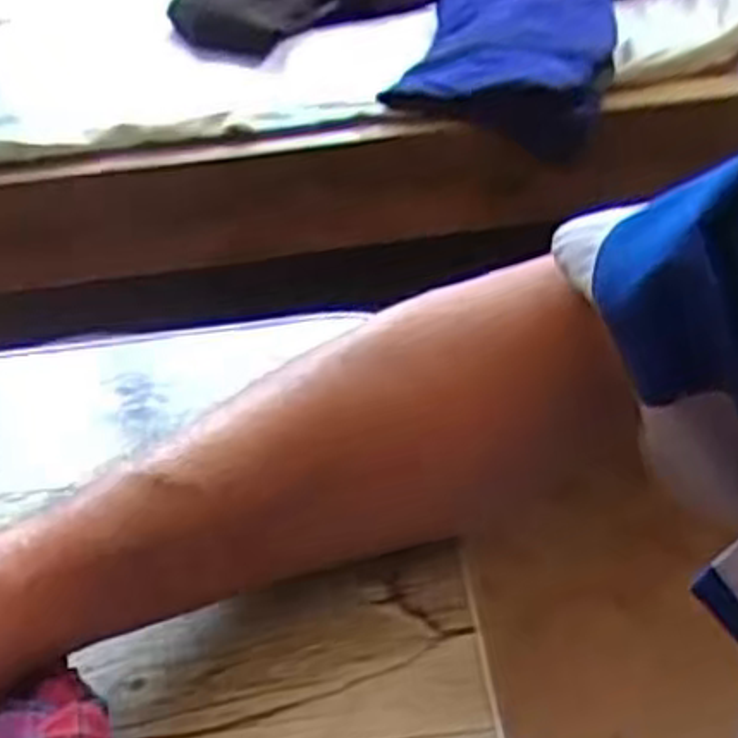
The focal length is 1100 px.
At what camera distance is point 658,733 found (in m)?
1.08

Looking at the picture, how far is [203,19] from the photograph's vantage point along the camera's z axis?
116.1 centimetres

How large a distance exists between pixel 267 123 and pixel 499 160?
0.22 meters

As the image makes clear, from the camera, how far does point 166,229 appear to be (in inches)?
42.61

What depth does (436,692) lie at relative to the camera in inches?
14.16

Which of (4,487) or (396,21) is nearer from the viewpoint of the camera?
(4,487)

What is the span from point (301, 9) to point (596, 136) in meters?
0.35

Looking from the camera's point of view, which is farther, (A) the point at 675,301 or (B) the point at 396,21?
(B) the point at 396,21

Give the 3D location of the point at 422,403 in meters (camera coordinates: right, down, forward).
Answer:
(0.018, 0.012, 0.376)

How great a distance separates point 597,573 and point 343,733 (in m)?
0.84

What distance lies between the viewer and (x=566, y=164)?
3.457ft

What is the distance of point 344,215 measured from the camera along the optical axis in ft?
3.52

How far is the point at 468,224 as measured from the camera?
1.10m

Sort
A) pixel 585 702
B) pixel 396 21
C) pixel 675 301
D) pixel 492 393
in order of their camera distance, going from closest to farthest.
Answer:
pixel 675 301 < pixel 492 393 < pixel 585 702 < pixel 396 21

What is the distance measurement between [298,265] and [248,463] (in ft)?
2.51

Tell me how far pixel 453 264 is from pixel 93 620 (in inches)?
32.76

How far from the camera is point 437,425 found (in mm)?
378

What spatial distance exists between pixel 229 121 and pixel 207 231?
111 millimetres

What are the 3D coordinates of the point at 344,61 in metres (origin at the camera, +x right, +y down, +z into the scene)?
(-0.025, -0.334, 1.217)

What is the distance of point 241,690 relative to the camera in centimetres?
36.8

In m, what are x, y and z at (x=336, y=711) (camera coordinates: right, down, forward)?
(-0.011, 0.112, 0.358)

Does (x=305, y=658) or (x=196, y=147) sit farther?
(x=196, y=147)

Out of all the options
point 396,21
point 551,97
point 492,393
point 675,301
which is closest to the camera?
point 675,301
